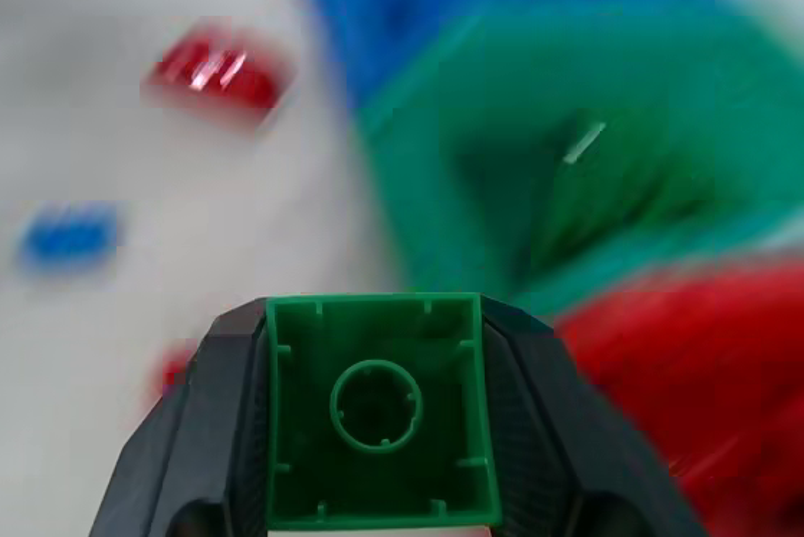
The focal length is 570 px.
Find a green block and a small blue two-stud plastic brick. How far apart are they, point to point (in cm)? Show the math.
Green block: at (380, 431), depth ≈ 8.7 cm
Small blue two-stud plastic brick: at (76, 236), depth ≈ 21.3 cm
Offset in the image plane ≈ 11.1 cm
Depth offset = 21.3 - 8.7 = 12.6 cm
Straight-line distance = sqrt(offset in the image plane^2 + depth offset^2) = sqrt(11.1^2 + 12.6^2) = 16.8 cm
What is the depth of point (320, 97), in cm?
27.3
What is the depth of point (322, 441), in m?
0.084
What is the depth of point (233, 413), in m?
0.064
